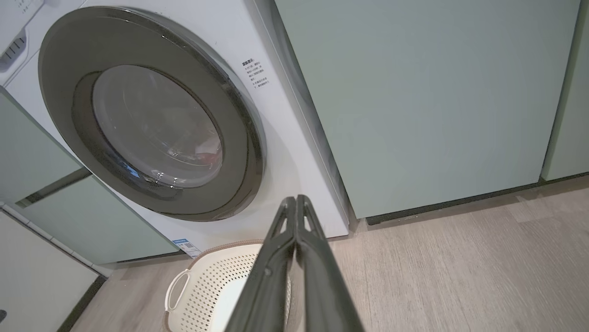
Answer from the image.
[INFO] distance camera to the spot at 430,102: 389 millimetres
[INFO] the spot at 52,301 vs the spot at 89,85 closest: the spot at 89,85
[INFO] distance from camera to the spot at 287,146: 468 millimetres
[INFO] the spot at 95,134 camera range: 504 millimetres
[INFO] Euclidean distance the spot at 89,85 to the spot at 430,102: 664 millimetres
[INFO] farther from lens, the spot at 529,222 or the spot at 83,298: the spot at 83,298
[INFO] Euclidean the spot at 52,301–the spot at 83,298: 114 millimetres
